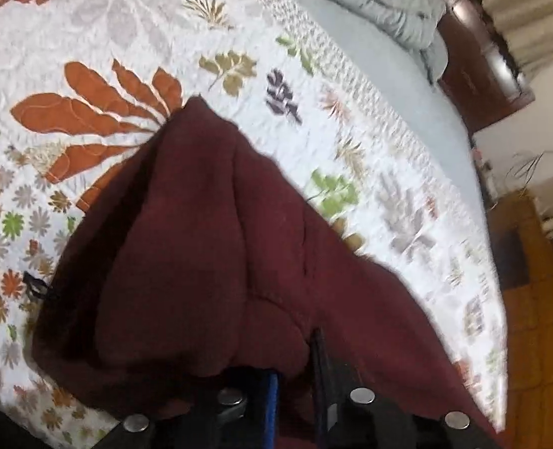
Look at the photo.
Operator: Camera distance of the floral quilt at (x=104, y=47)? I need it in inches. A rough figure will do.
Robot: About 7 in.
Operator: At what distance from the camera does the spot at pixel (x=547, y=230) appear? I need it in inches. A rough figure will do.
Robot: About 66 in.
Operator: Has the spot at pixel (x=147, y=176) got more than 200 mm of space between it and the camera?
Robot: Nope.
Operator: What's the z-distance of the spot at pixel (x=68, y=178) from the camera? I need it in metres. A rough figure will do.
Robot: About 0.15 m.
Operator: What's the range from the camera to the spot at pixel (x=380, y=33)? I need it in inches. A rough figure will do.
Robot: About 39 in.
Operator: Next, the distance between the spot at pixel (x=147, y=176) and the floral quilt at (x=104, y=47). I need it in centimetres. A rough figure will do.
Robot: About 13 cm.
